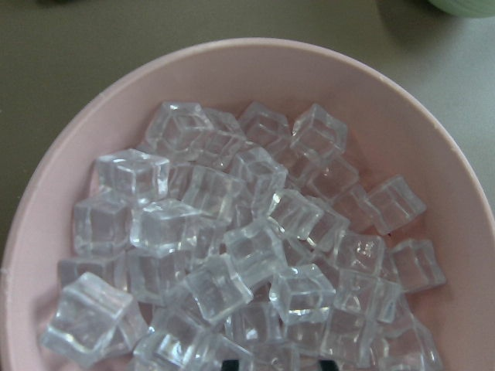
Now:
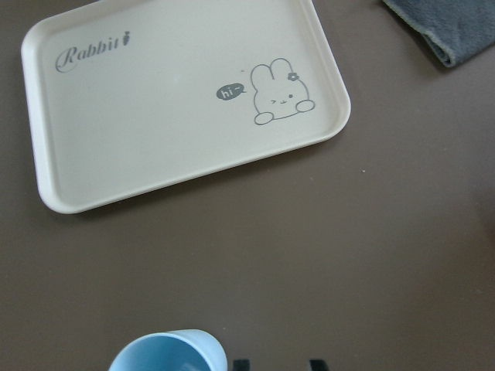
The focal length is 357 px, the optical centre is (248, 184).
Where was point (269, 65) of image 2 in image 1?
out of view
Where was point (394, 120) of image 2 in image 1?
out of view
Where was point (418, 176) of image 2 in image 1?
out of view
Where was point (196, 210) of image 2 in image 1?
out of view
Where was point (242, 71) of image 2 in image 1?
out of view
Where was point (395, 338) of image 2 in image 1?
out of view
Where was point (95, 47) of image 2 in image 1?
out of view
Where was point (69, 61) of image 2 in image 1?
out of view
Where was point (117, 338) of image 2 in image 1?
out of view
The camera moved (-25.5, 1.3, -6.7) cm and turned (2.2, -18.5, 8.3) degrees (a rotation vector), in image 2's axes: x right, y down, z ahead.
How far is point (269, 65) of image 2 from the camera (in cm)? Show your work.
Same point in image 1: out of view, so can't triangulate
Estimated depth ≈ 35.8 cm
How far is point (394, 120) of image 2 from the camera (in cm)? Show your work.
Same point in image 1: out of view, so can't triangulate
Estimated depth ≈ 33.2 cm
